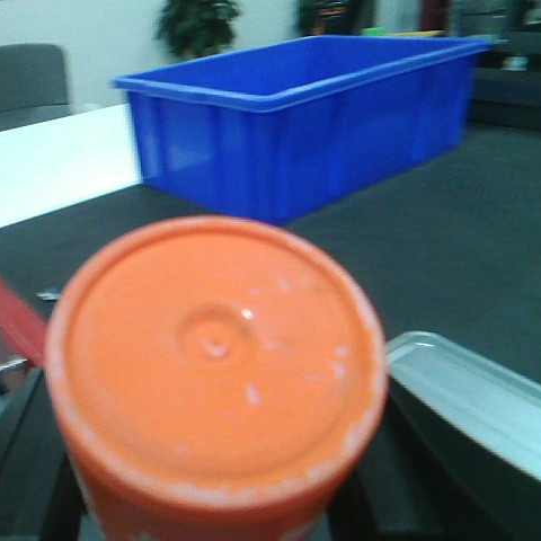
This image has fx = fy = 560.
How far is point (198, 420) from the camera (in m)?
0.08
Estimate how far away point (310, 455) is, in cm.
7.2
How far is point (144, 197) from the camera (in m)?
0.89
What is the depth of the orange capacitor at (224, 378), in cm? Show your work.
Physical span ≈ 4.8 cm
Edge pixels: (47, 378), (387, 378)
Span in pixels = 387 − 47 = 340 px
Distance = focal length × physical span / span in pixels = 560 × 4.8 / 340 = 7.9 cm
